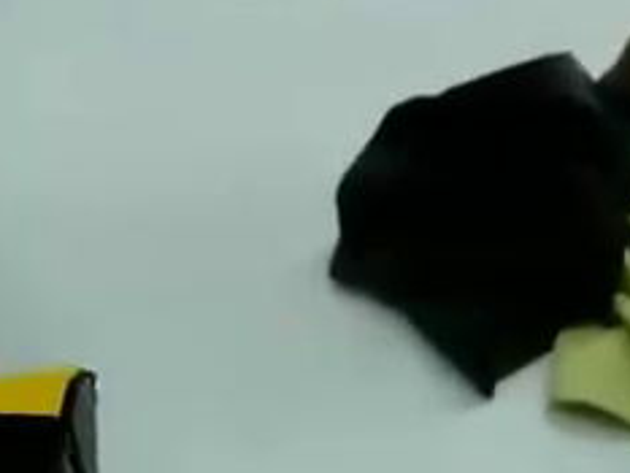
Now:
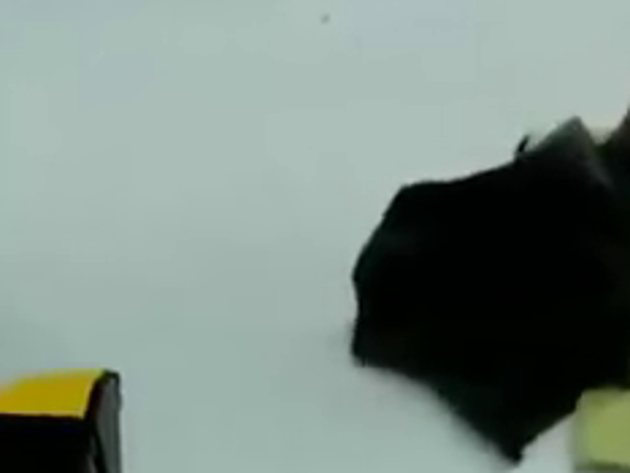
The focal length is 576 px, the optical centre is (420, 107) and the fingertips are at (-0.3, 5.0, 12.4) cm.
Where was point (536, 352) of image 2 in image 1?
[517, 285]
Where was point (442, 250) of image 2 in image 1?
[428, 171]
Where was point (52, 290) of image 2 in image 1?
[45, 232]
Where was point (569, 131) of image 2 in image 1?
[556, 56]
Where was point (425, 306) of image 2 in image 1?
[409, 233]
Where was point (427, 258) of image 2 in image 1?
[413, 180]
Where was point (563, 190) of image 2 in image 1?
[549, 109]
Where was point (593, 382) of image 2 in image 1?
[573, 319]
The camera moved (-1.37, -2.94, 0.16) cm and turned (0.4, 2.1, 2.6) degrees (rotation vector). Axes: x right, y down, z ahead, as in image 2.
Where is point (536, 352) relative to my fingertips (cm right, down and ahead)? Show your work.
Same point in image 1: (517, 285)
Lens distortion: too large to triangulate
Estimated depth ≈ 20.6 cm
Right of the camera ≈ 4.5 cm
Down from the camera ≈ 9.5 cm
Offset = (right, down, depth) − fingertips = (4.5, 9.5, 20.6) − (-0.3, 5.0, 12.4) = (4.8, 4.5, 8.2) cm
If I closed now, would that point be between the fingertips? no
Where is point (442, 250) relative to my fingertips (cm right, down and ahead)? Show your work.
Same point in image 1: (428, 171)
Lens distortion: small
With the camera's turn undone = (428, 171) rotated by (-0.4, -2.1, -2.6) degrees = (410, 175)
Shift in y = 175 − 250 = -75 px
Pixels from centre = 175 − 107 = 68 px
Depth = (focal length × move down − pixels from centre × move ahead) ÷ shift = (576 × (-2.94) − 68 × 0.16) ÷ (-75) = (-1693.44 − 10.88) ÷ (-75) = -1704.32 ÷ (-75) = 22.7 cm
Right of the camera ≈ 0.9 cm
Down from the camera ≈ 5.8 cm
Offset = (right, down, depth) − fingertips = (0.9, 5.8, 22.7) − (-0.3, 5.0, 12.4) = (1.2, 0.8, 10.3) cm
If I closed now, would that point be between the fingertips? no
